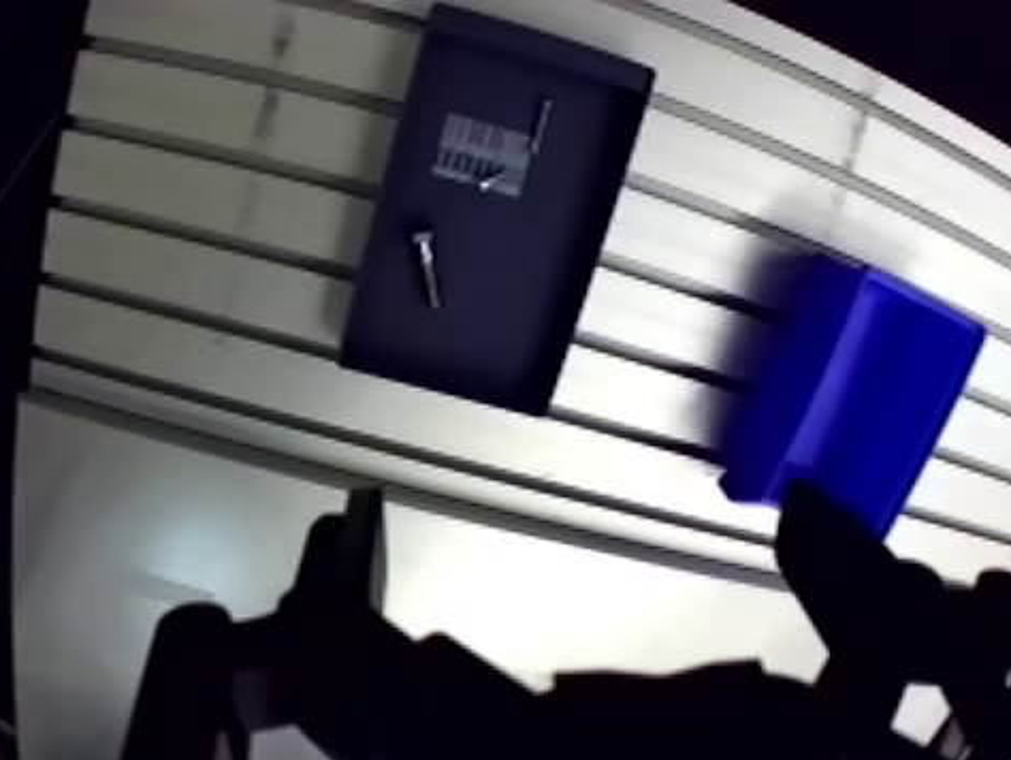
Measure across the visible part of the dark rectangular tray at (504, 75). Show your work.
Physical size ≈ 12.6 cm
Edges: (384, 182), (599, 244)
Size in pixels = √((599 − 384)² + (244 − 182)²) = 224 px
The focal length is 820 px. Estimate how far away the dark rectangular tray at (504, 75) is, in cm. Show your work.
Distance = focal length × physical size ÷ size in pixels = 820 × 12.6 ÷ 224 = 46.1 cm
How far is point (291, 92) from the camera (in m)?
0.433
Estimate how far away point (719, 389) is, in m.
0.502
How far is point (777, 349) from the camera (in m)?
0.486
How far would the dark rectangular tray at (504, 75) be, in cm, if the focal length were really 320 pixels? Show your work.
Distance = focal length × physical size ÷ size in pixels = 320 × 12.6 ÷ 224 = 18.0 cm
